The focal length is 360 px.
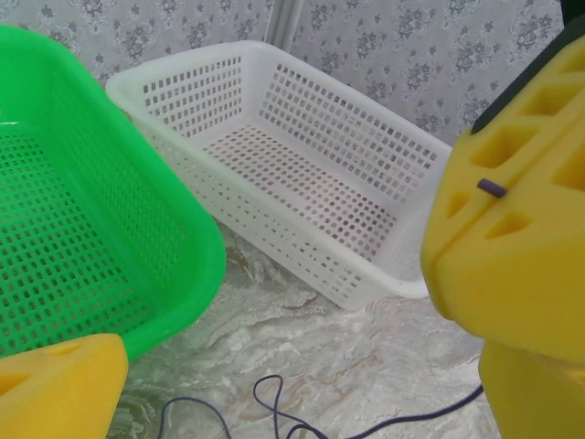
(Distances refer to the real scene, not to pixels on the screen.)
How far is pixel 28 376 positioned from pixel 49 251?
0.287 metres

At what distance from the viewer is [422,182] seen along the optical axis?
46.2cm

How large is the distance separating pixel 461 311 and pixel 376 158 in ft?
1.456

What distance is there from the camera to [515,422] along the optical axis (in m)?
0.080

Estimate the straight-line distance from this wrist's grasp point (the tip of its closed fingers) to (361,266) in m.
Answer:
0.178

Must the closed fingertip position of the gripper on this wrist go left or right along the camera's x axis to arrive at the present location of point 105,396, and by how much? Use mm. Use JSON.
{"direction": "left", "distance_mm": 48}

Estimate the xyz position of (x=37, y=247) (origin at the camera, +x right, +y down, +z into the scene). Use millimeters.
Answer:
(-223, 23, 305)

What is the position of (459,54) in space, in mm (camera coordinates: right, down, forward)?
(261, -266, 571)

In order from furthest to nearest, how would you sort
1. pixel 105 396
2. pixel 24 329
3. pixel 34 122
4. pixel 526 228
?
pixel 34 122 > pixel 24 329 > pixel 105 396 > pixel 526 228

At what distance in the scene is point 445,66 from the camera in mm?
591

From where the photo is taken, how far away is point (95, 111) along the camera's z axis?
315 mm

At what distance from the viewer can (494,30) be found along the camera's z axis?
529 mm

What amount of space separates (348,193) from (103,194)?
0.958 ft

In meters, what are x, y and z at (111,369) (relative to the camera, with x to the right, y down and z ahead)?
(-0.046, 0.037, 0.088)

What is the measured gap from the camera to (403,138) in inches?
18.01

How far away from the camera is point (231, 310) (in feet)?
1.070

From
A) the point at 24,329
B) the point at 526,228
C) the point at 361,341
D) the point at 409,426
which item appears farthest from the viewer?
the point at 361,341

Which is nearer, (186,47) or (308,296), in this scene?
(308,296)

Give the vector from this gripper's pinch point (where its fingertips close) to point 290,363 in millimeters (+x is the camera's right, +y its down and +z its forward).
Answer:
(-7, 89, 216)

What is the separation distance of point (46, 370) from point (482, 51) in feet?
2.146

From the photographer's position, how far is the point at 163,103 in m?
0.391

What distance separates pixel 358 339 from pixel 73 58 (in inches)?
15.36

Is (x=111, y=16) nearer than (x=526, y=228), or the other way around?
(x=526, y=228)

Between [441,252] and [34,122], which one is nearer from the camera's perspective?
[441,252]

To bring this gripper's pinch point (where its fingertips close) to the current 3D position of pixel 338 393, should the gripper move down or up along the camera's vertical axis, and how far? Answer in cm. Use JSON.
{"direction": "down", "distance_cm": 11.3}

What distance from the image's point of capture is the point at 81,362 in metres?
0.077

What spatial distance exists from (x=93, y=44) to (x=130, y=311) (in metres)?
0.406
